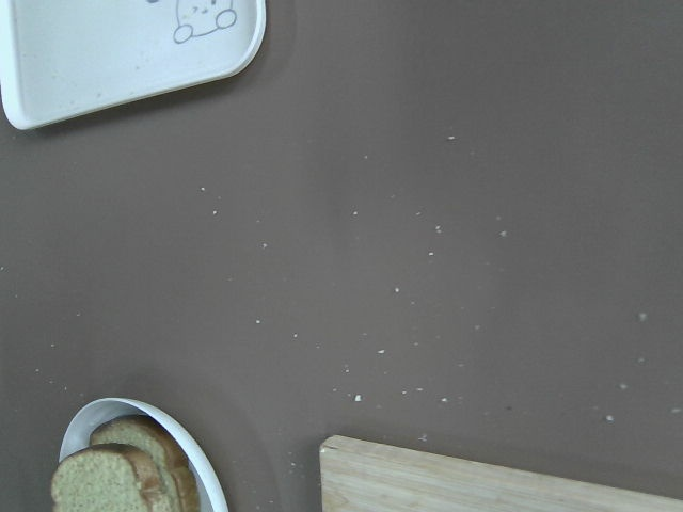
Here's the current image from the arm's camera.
[request] Work out how far pixel (492, 93) is from the camera's viewpoint. Measure in centimeters. Reply in plain English.
[reply] The camera is 26.3 centimeters from pixel (492, 93).
[request] please estimate depth for pixel (333, 159)
Measure in centimeters. Reply in plain English.
[reply] Roughly 31.2 centimeters from the viewpoint.
[request] how far away is pixel (654, 84) from the camera in this shot
Measure in centimeters. Reply in plain English.
[reply] Roughly 22.7 centimeters from the viewpoint.
[request] What is the distance between the camera and pixel (479, 326) in centimeters? Reply in plain English.
[reply] Depth: 27.7 centimeters.
[request] Which one's further back, pixel (117, 419) or pixel (585, 46)? Reply in plain English.
[reply] It's pixel (117, 419).
